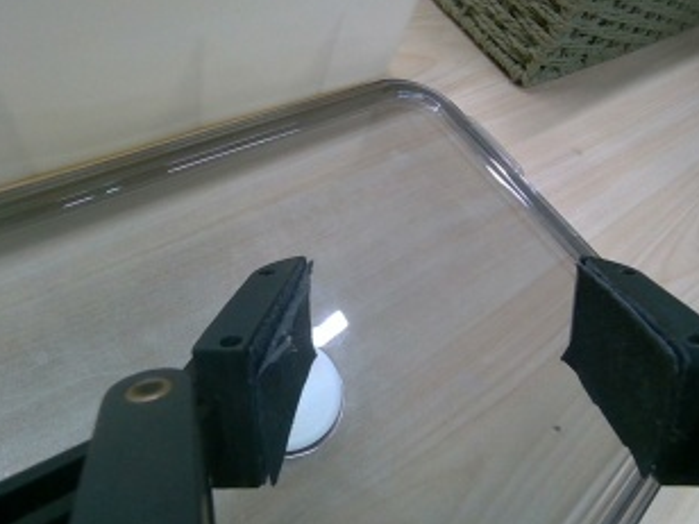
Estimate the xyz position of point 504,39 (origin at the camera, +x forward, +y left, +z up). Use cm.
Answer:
(26.9, -8.8, 12.5)

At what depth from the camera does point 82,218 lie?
17.2 cm

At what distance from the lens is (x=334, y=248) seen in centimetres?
19.0

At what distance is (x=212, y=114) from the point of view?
195 mm

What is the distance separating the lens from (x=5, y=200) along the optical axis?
16.7 centimetres

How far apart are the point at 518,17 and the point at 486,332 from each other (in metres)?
0.179

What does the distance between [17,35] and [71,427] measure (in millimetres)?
102

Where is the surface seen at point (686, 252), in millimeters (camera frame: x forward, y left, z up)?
(241, -176, 5)

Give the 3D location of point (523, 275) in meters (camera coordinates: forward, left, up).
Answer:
(0.205, -0.075, -0.006)

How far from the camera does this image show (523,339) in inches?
7.41

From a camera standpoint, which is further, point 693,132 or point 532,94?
point 693,132

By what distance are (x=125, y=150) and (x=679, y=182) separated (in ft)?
0.941

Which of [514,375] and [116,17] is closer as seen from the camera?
[116,17]

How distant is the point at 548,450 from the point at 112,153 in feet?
0.610

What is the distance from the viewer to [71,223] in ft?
0.558

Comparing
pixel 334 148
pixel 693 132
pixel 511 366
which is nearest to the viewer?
pixel 511 366

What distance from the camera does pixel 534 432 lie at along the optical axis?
169 millimetres

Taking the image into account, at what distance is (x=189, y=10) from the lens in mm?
150

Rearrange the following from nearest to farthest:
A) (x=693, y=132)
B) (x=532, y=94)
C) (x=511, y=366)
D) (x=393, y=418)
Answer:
1. (x=393, y=418)
2. (x=511, y=366)
3. (x=532, y=94)
4. (x=693, y=132)

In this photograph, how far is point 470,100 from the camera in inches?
10.21

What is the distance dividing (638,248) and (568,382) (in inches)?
3.74

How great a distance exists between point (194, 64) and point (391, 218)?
9.1 centimetres
